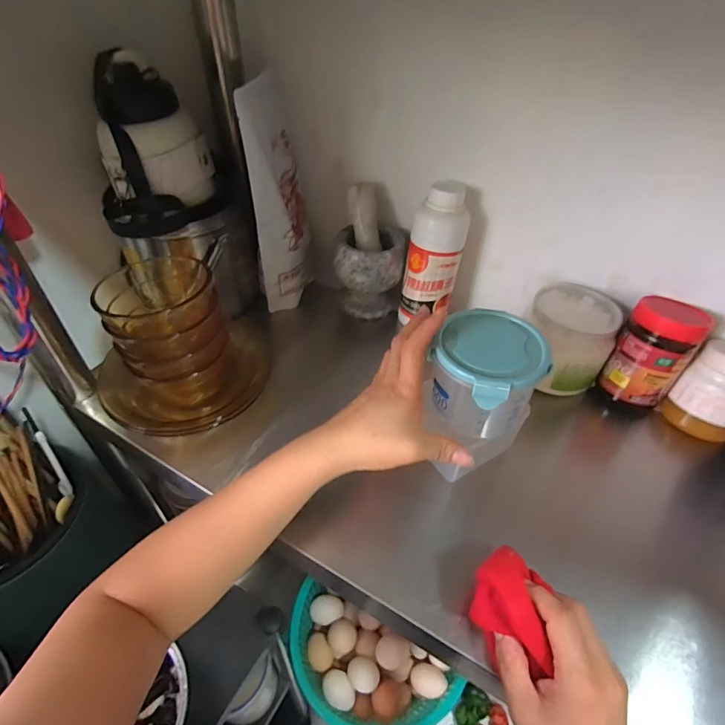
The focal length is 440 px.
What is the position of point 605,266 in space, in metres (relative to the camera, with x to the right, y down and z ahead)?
(0.286, -0.113, 0.514)

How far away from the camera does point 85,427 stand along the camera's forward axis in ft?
1.75

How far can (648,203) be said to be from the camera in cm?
46.1

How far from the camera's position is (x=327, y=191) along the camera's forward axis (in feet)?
2.07

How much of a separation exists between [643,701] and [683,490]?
0.92 m

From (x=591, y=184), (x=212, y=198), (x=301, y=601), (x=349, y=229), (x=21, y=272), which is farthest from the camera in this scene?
(x=301, y=601)

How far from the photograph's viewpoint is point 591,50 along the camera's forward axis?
40.9 cm

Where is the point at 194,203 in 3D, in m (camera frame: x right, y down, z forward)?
(-0.193, -0.183, 0.505)

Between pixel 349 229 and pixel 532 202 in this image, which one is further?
pixel 349 229

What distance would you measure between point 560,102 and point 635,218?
14.7cm

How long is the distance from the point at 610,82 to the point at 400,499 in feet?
1.66

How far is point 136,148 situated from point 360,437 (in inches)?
14.85

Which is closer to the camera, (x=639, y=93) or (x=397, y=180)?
(x=639, y=93)

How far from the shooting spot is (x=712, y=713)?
0.76m

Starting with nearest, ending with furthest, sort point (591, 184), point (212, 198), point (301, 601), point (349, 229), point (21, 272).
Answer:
point (21, 272) → point (591, 184) → point (212, 198) → point (349, 229) → point (301, 601)

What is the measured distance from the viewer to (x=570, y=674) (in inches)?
11.35

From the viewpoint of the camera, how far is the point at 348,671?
63.5cm

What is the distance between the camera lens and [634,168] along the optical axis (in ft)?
1.48

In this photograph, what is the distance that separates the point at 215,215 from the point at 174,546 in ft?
1.25

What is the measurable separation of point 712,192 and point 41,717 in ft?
2.13

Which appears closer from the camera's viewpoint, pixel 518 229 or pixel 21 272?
pixel 21 272

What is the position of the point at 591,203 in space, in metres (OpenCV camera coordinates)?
(0.254, -0.176, 0.485)

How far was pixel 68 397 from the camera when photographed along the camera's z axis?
50.2cm
